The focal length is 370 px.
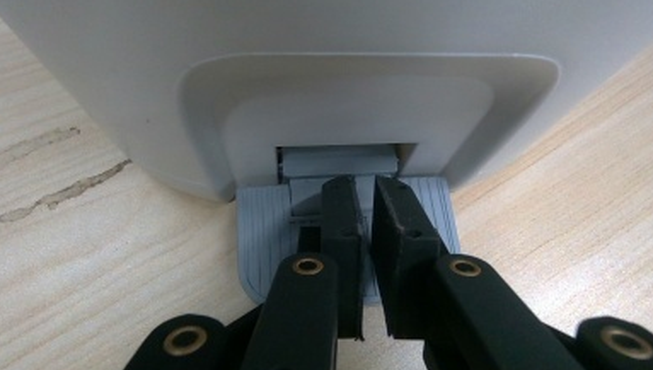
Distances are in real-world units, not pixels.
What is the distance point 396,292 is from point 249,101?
5.2cm

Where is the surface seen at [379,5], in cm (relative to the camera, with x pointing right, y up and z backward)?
(0.7, 2.5, -5.2)

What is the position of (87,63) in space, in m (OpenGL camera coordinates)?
(-0.042, 0.021, -0.065)

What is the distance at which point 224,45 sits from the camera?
5.7 cm

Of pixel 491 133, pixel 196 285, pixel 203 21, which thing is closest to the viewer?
pixel 203 21

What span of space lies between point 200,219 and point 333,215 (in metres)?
0.062

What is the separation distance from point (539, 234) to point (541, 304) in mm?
25

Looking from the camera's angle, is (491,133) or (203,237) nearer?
(491,133)

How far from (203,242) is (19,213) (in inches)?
2.44

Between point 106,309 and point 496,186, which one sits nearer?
point 106,309

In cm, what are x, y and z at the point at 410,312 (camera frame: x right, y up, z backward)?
(1.7, -2.6, -7.4)

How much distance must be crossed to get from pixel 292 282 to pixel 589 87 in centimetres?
7.2

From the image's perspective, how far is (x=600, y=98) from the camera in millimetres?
163

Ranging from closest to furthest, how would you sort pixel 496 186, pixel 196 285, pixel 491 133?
pixel 491 133, pixel 196 285, pixel 496 186

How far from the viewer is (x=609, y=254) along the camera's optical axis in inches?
5.12

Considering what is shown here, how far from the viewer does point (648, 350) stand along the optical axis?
5.1 cm

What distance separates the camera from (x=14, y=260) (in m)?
0.116

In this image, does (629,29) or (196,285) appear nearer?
(629,29)

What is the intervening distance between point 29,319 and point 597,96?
230 mm

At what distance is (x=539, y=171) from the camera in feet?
0.472

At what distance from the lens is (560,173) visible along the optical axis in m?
0.144

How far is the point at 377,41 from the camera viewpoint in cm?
5.7

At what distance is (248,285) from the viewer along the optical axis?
0.095m
